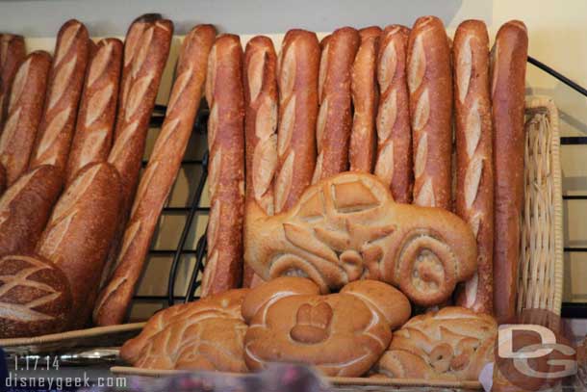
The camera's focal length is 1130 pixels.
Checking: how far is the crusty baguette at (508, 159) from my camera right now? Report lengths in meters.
1.89 metres
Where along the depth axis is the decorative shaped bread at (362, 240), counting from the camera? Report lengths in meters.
1.76 metres
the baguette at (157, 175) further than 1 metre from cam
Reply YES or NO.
YES
